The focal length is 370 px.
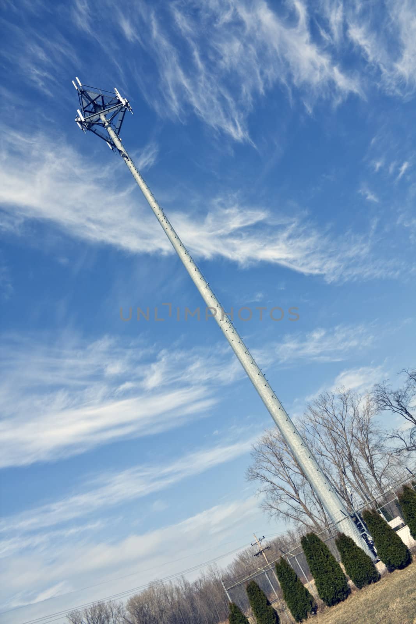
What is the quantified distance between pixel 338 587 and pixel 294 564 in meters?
15.0

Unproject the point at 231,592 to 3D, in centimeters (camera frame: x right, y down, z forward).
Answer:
(144, 1697, 2239)

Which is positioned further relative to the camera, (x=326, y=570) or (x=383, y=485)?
(x=383, y=485)

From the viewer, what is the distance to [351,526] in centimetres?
1748

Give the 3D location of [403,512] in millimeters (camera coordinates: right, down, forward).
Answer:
(9490, 9727, 17953)

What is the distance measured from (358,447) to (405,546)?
27232mm

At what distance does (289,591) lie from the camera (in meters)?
18.2

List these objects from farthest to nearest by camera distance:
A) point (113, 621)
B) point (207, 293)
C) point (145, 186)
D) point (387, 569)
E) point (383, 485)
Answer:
point (113, 621) > point (383, 485) > point (145, 186) > point (207, 293) > point (387, 569)

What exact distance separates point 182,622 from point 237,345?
84257mm

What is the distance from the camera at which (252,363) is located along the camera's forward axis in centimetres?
2039

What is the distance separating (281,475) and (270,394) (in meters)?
26.7

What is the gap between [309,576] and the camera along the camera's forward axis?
4031 cm

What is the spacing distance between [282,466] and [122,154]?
35.9 metres

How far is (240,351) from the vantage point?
2075 centimetres

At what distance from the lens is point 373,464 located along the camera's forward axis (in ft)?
135

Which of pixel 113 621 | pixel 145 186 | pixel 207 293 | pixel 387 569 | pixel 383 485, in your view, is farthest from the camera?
pixel 113 621

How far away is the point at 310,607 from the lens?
1748 cm

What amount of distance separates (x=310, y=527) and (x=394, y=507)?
1356cm

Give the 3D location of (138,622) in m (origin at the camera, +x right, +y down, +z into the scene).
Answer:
(-13.40, 59.54, 70.94)

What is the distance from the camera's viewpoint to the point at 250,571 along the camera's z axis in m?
22.7

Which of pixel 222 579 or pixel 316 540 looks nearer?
pixel 316 540

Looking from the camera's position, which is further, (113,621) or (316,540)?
(113,621)

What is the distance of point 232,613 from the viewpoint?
63.9 feet
